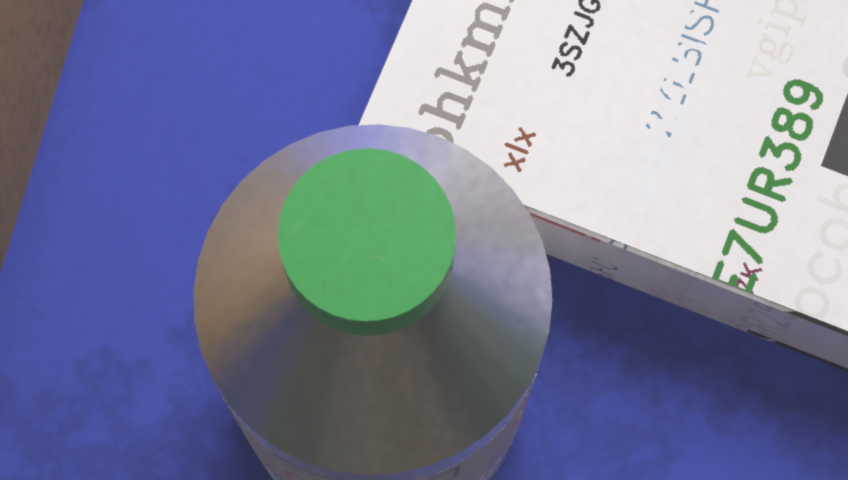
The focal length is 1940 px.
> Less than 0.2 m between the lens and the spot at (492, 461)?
Nope.
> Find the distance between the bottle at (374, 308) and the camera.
0.324 m.
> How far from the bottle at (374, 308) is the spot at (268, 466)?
0.121 m.
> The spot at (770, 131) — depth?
0.465 m.
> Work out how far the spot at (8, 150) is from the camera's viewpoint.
0.470 m.
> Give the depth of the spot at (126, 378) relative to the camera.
0.483 m.
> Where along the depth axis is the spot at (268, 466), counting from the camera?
0.435 m.
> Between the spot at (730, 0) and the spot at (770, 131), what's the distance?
0.034 m.
